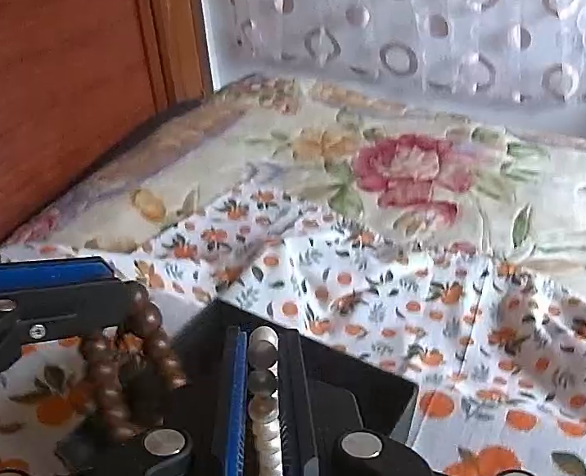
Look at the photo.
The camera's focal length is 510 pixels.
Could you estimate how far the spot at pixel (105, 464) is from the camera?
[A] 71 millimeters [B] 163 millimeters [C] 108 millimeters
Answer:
A
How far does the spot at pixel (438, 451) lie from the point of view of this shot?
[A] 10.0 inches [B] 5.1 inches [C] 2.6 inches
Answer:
A
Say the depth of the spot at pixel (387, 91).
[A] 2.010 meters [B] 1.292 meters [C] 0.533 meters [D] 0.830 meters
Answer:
A
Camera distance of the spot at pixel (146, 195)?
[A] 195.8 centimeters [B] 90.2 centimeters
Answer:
B
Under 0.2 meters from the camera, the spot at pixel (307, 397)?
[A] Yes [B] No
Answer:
A
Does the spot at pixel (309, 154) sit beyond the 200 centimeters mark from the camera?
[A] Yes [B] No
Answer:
B
